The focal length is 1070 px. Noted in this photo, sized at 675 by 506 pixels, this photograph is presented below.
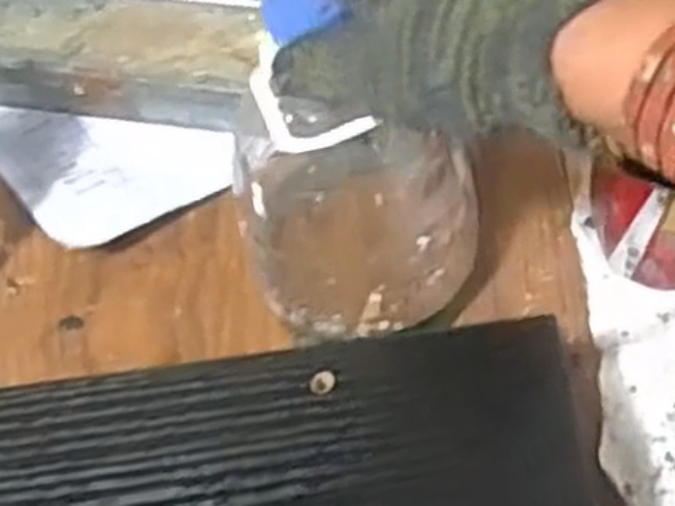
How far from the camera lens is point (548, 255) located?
480 mm

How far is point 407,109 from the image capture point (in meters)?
0.30

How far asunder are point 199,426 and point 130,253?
0.515 ft

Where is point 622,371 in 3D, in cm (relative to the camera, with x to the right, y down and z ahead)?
(11.7, 4.8, 43.7)

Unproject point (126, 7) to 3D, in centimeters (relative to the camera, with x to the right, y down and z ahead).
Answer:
(-10.6, -12.5, 53.9)

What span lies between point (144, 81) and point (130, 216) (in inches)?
2.57

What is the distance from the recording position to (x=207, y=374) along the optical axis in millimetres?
379

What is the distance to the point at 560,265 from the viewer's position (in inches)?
18.71

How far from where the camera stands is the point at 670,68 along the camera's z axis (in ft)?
0.84

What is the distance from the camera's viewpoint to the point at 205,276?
0.50 m

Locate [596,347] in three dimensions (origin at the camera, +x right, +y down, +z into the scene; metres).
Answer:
(0.110, 0.039, 0.449)

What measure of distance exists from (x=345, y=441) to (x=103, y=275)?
185 millimetres

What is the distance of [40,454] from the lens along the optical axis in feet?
1.22

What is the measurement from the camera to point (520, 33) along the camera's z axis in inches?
10.91

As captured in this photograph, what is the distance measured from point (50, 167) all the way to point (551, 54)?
320mm

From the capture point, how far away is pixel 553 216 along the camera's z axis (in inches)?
19.24

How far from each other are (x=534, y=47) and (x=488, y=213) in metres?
0.22
